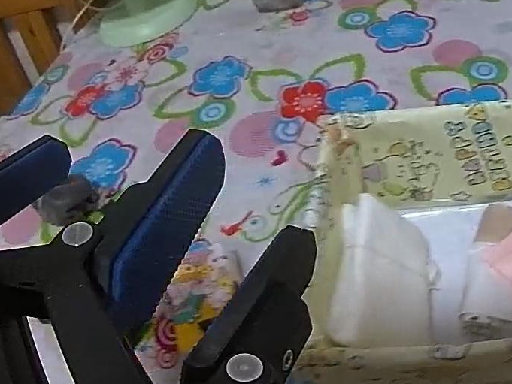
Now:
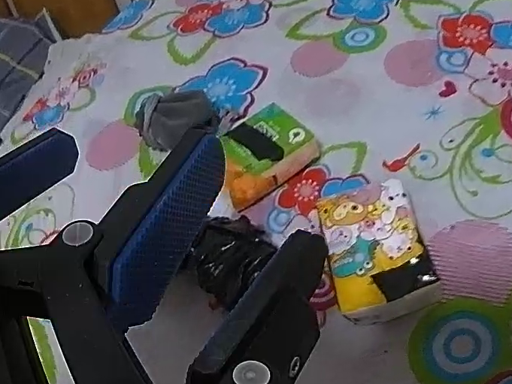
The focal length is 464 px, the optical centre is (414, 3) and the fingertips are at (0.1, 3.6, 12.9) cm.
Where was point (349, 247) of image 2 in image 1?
[183, 300]
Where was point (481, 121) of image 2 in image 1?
[305, 186]
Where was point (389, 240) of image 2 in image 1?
[213, 294]
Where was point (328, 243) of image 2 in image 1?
[171, 296]
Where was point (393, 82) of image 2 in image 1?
[235, 154]
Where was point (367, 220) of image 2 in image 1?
[197, 278]
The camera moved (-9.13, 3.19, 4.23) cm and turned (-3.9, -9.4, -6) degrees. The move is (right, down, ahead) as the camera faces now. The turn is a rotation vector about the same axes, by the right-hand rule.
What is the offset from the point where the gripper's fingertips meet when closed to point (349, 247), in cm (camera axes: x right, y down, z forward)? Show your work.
In image 1: (183, 300)
Lens distortion: too large to triangulate
Estimated depth ~ 21.3 cm
Right of the camera ~ -3.3 cm
Down from the camera ~ 12.5 cm
From the fingertips = (right, down, depth) - fingertips = (-3.3, 12.5, 21.3) - (0.1, 3.6, 12.9) = (-3.4, 8.9, 8.4) cm
Would closing now pinch that exact spot? no
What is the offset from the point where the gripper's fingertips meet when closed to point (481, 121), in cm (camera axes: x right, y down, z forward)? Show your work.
In image 1: (305, 186)
Lens distortion: too large to triangulate
Estimated depth ~ 32.2 cm
Right of the camera ~ 4.8 cm
Down from the camera ~ 8.4 cm
From the fingertips = (right, down, depth) - fingertips = (4.8, 8.4, 32.2) - (0.1, 3.6, 12.9) = (4.7, 4.8, 19.3) cm
Would closing now pinch that exact spot? no
